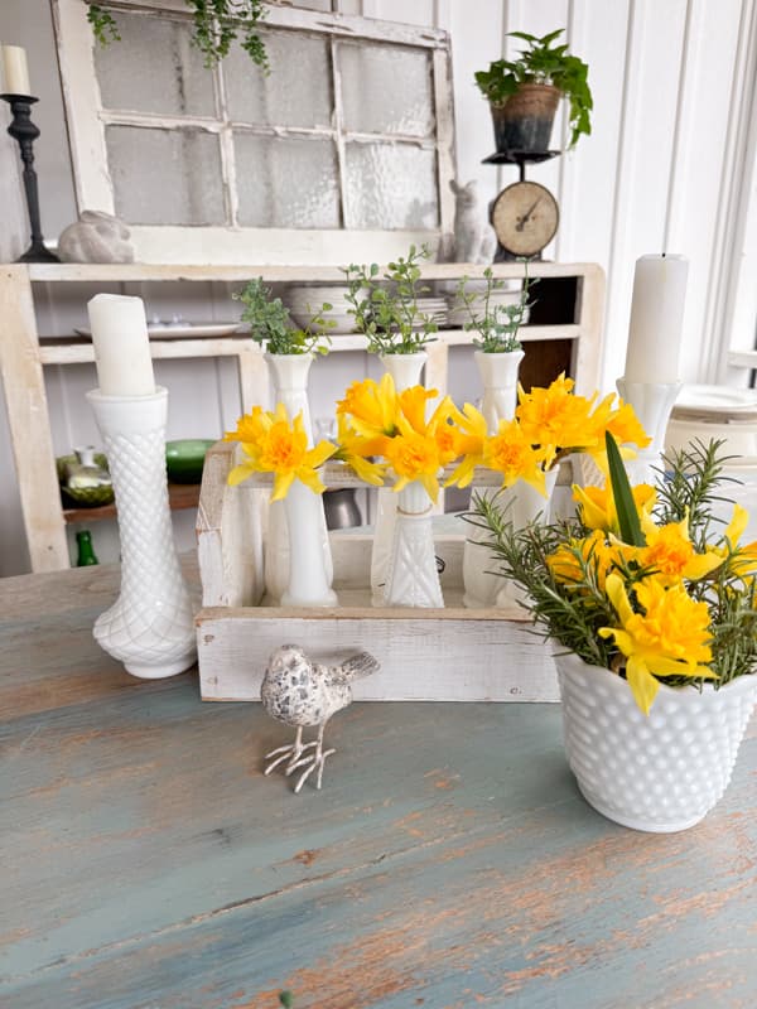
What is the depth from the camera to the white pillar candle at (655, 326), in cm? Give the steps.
Edge pixels: (663, 254), (651, 384)
Actual span parallel to the image plane ≈ 13.1 cm
Span in pixels = √((663 − 651)² + (384 − 254)²) = 131 px
Focal length ≈ 690 px
Distance = focal length × actual span / span in pixels = 690 × 13.1 / 131 = 69.0 cm
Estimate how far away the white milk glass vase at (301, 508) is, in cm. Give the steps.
Edge pixels: (281, 355), (303, 607)
Actual span parallel to the image plane ≈ 27.4 cm
Span in pixels = √((303 − 281)² + (607 − 355)²) = 253 px
Distance = focal length × actual span / span in pixels = 690 × 27.4 / 253 = 74.7 cm
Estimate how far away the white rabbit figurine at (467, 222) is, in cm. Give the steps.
Edge pixels: (475, 181), (465, 263)
Actual span parallel to the image plane ≈ 23.5 cm
Span in pixels = √((475 − 465)² + (263 − 181)²) = 83 px
Distance = focal length × actual span / span in pixels = 690 × 23.5 / 83 = 195.4 cm
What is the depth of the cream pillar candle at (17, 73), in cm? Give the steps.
Edge pixels: (15, 45), (15, 95)
Actual span parallel to the image plane ≈ 10.5 cm
Span in pixels = 95 − 45 = 50 px
Distance = focal length × actual span / span in pixels = 690 × 10.5 / 50 = 144.9 cm
